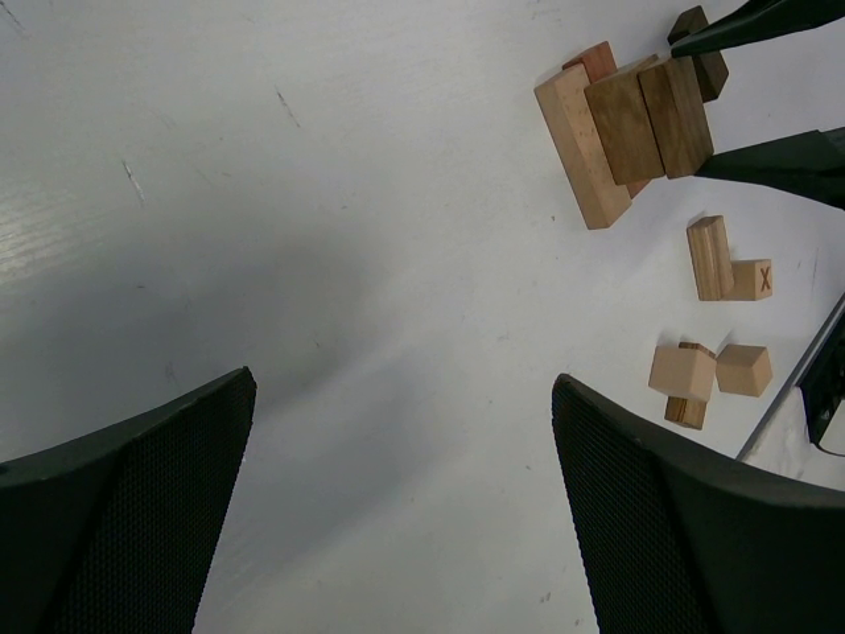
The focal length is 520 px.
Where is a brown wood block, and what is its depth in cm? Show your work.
Pixel: (602, 201)
Endpoints: (557, 74), (610, 225)
Size in pixels = √((610 - 557)² + (225 - 74)²) = 160 px
True size ≈ 9.0 cm
Distance = focal length × true size / size in pixels = 520 × 9.0 / 160 = 29.2 cm
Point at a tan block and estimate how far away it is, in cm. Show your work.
Pixel: (743, 369)
Endpoints: (742, 394), (746, 347)
Size in pixels = √((746 - 742)² + (394 - 347)²) = 47 px
True size ≈ 3.8 cm
Distance = focal length × true size / size in pixels = 520 × 3.8 / 47 = 42.0 cm
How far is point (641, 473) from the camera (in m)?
0.089
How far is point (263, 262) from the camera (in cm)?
19.9
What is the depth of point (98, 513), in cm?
7.9
